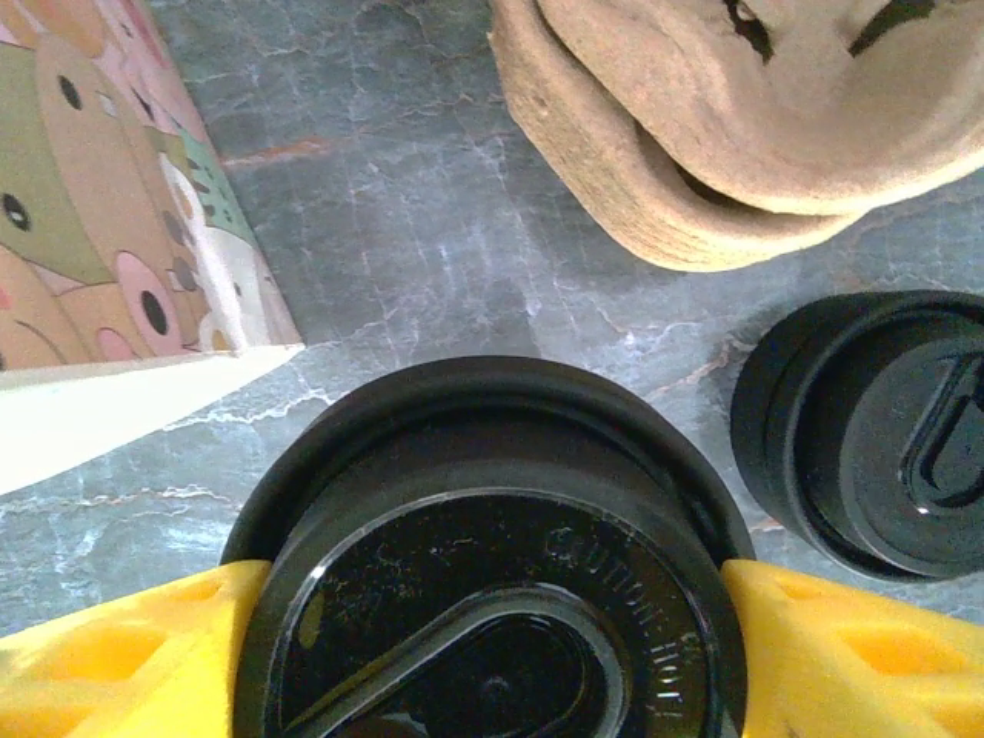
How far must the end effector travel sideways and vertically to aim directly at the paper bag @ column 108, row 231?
Adjust 71 mm left and 47 mm up.

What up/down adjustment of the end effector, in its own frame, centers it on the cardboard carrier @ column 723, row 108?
It's 67 mm up.

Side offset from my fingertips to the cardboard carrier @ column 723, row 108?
From here, 42 mm right.

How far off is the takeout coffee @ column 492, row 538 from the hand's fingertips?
The gap is 22 mm.

